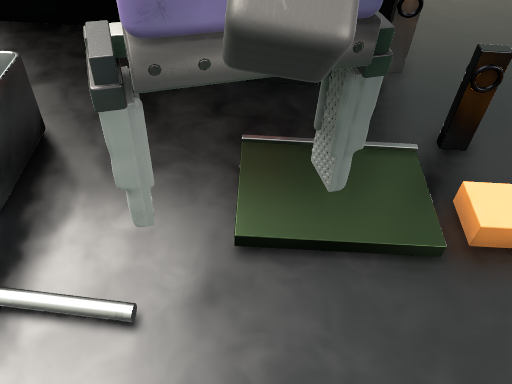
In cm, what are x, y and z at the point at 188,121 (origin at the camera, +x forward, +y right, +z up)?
(74.6, -10.8, 11.3)

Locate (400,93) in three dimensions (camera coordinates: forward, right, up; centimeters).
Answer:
(83.1, 25.9, 17.6)

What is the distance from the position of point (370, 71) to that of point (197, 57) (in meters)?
0.080

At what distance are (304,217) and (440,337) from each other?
0.671 feet

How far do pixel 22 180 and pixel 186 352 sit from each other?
346 mm

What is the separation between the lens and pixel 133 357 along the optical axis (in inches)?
18.60

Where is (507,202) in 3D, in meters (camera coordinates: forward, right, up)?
(0.596, 0.323, -0.013)

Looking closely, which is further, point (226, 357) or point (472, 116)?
point (472, 116)

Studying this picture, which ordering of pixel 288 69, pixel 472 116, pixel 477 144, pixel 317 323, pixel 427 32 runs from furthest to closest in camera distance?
pixel 427 32 → pixel 477 144 → pixel 472 116 → pixel 317 323 → pixel 288 69

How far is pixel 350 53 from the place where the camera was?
18.2 cm

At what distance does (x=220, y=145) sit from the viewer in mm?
709

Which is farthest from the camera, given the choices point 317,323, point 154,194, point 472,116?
point 472,116

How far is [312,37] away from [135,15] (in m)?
0.085

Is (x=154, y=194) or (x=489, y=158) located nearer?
(x=154, y=194)

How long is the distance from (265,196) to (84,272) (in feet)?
0.785

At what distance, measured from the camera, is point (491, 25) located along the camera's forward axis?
3.409ft

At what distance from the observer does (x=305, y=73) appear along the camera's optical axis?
0.322 feet

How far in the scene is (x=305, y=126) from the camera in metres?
0.751

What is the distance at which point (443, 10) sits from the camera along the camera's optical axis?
108.2 cm

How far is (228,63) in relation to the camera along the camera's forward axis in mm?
100

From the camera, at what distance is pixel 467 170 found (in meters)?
0.696

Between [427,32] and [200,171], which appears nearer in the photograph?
[200,171]

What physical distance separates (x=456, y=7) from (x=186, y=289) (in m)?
0.962
